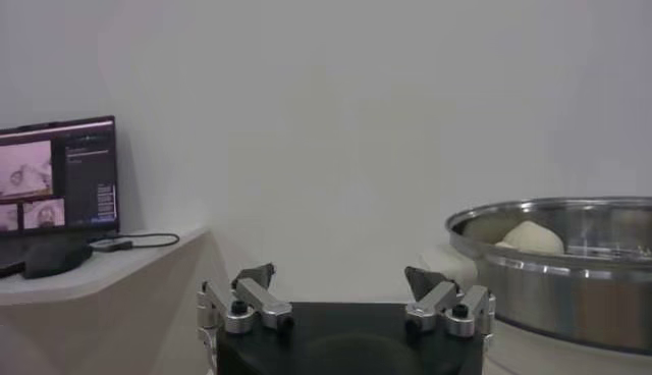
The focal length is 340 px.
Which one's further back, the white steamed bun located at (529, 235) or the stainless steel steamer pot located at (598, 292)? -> The white steamed bun.
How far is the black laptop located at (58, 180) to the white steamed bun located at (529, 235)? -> About 88.7 centimetres.
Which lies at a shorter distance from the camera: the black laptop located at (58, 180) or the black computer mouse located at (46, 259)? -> The black computer mouse.
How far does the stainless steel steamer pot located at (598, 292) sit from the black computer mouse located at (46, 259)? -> About 63.4 centimetres.
